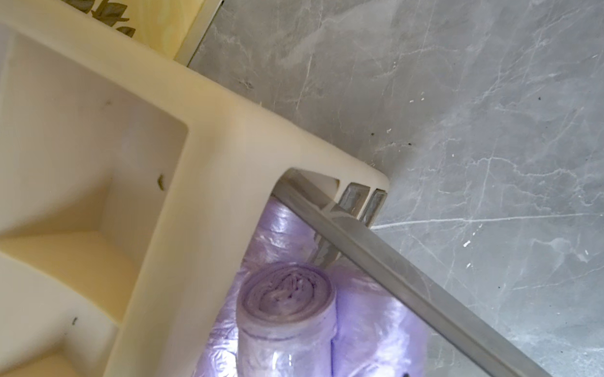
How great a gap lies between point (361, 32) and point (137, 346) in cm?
31.3

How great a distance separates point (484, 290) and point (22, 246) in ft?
0.999

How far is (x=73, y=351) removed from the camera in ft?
0.378

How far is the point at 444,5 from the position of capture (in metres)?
0.298

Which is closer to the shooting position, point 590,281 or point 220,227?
point 220,227

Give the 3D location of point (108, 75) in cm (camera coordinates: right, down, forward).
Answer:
(-4.1, -2.2, 7.1)

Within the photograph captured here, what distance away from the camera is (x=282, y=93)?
35.0 cm

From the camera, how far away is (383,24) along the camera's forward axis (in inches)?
12.40

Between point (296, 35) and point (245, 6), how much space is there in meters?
0.072

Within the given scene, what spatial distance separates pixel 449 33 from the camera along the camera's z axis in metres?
0.295

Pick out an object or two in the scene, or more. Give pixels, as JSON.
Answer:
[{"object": "open drawer", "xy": [431, 308]}, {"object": "purple roll", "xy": [283, 328]}]

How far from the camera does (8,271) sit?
3.46 inches

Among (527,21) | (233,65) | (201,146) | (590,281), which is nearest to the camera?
(201,146)

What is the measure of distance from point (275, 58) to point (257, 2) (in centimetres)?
6.1

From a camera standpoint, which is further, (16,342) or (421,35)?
(421,35)

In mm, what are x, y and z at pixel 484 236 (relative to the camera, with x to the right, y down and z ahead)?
(151, 39, 277)

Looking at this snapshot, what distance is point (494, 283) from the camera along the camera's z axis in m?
0.272

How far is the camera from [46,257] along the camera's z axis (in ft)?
0.287
